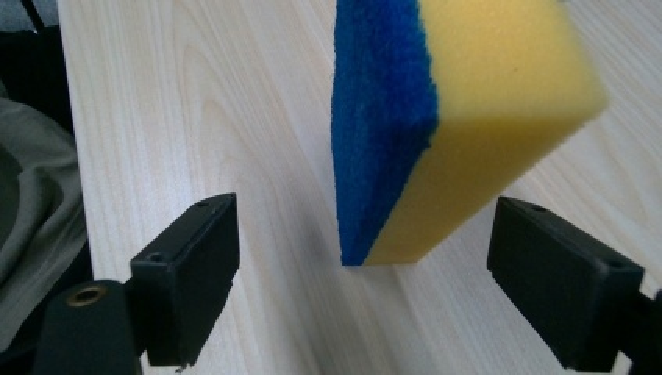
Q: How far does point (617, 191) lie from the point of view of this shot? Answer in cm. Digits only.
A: 16.4
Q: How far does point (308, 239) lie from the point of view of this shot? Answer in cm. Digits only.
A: 15.5
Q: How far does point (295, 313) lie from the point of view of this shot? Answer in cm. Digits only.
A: 14.2
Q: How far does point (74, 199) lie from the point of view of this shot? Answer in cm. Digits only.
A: 26.9
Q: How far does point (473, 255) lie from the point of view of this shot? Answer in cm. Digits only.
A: 15.2
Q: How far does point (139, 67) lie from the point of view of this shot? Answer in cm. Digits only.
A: 19.3
